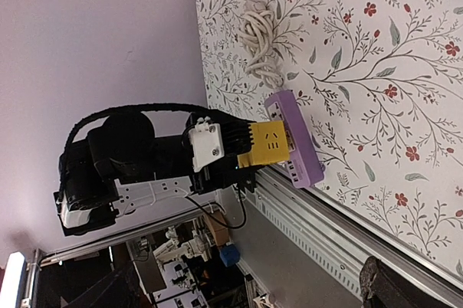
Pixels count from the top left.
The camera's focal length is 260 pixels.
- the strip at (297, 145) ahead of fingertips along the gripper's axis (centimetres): 29.9
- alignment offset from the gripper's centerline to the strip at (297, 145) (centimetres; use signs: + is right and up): (+7.9, -8.2)
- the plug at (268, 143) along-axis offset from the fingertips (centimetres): 27.2
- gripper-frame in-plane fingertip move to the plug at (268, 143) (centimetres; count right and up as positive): (+3.1, -6.7)
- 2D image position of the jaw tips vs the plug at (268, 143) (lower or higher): lower
